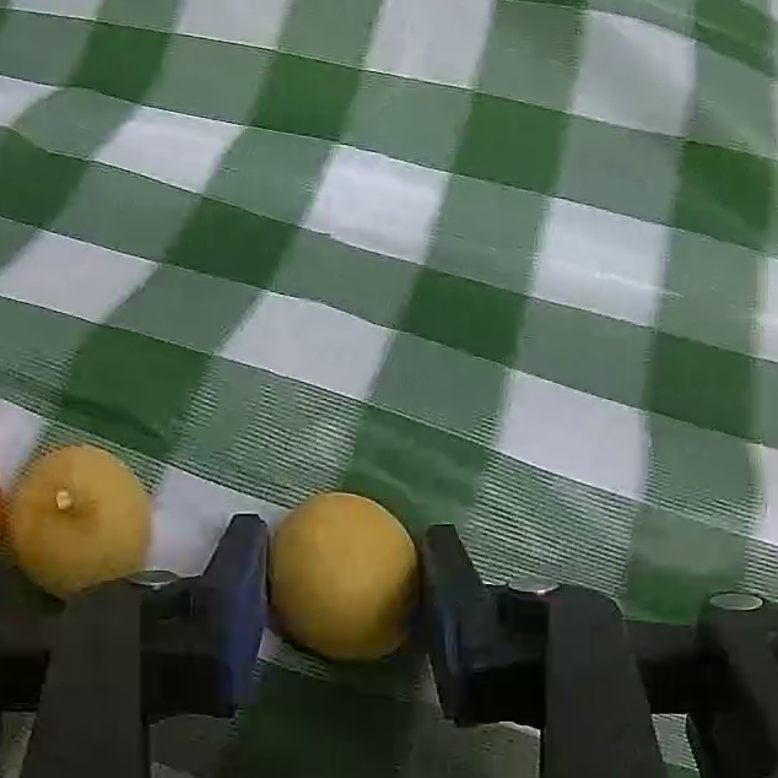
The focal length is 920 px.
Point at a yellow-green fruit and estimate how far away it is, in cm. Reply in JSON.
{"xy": [345, 560], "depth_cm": 12.3}
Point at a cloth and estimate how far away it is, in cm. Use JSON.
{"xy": [659, 50], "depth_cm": 23.2}
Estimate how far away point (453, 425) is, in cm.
18.1
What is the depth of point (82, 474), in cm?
12.8
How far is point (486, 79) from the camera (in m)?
0.24
